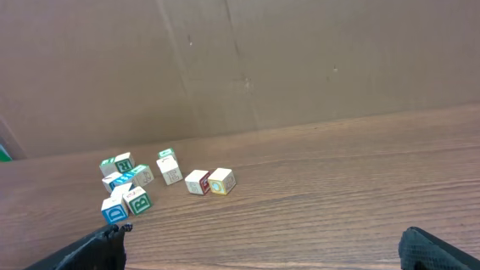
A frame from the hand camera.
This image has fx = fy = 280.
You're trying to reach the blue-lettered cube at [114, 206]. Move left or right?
left

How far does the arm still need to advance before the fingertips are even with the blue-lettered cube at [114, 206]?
27 cm

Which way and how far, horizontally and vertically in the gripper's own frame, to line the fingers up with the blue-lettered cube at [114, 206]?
left by 24 cm; down by 20 cm

